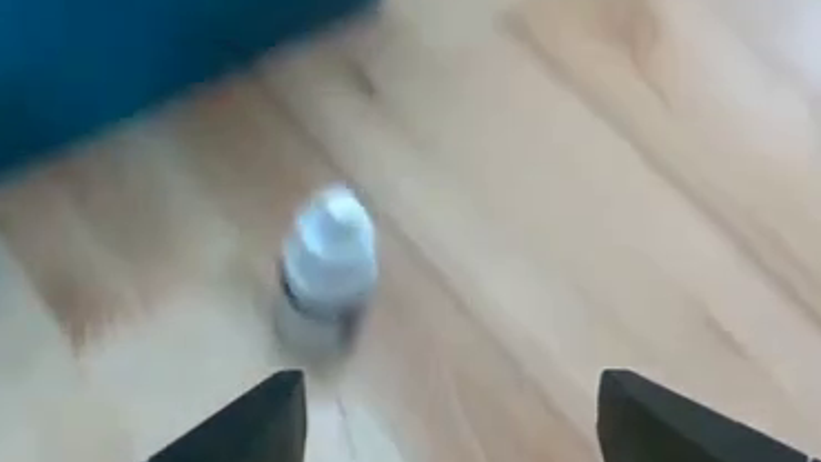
Is the fingertip distance to the small bottle at 329,247 shorter than 0.08 metres? (yes/no)
Answer: Yes.
